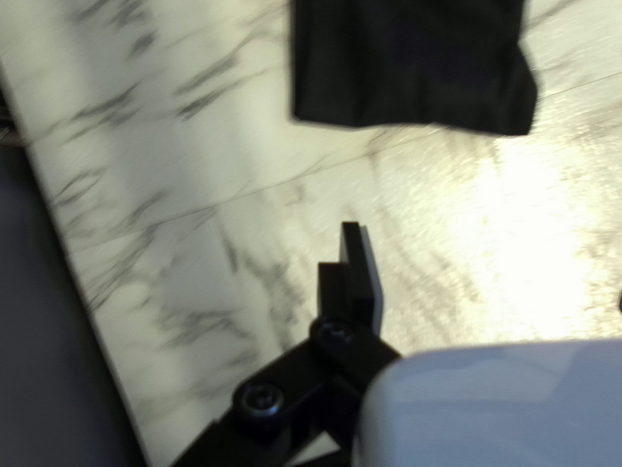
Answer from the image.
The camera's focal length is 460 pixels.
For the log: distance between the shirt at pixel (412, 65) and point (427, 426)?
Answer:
44.5cm
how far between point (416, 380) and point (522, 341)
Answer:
52.5cm
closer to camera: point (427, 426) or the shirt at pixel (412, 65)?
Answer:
point (427, 426)
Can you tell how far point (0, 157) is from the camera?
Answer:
46.6cm
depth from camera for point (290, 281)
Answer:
51.0cm
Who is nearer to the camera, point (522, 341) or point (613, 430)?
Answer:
point (613, 430)
